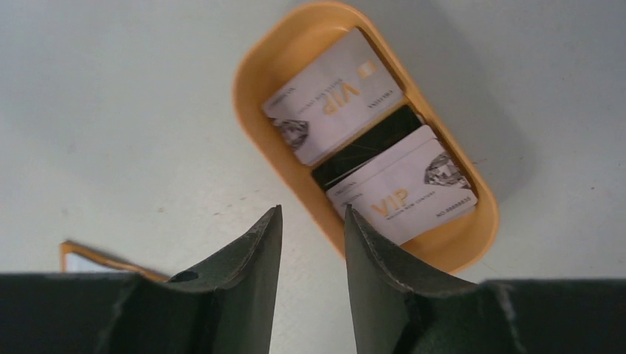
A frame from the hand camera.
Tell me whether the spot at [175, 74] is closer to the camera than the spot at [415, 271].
no
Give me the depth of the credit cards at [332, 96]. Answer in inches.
approx. 8.6 inches
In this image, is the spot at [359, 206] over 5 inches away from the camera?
yes
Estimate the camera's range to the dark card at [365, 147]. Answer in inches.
approx. 8.9 inches
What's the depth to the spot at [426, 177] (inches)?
approx. 8.5 inches
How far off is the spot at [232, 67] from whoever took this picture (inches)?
approx. 9.6 inches
